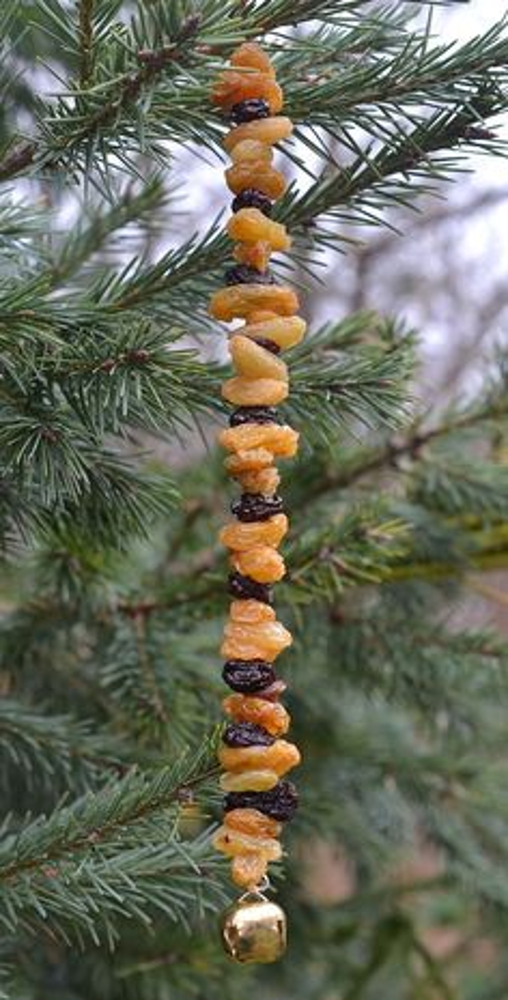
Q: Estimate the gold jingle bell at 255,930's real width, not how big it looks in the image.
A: 0.5 inches.
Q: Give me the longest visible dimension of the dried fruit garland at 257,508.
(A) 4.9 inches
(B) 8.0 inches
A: (B) 8.0 inches
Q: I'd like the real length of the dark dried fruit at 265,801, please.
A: 0.6 inches.
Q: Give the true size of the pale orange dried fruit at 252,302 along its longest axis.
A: 0.8 inches.
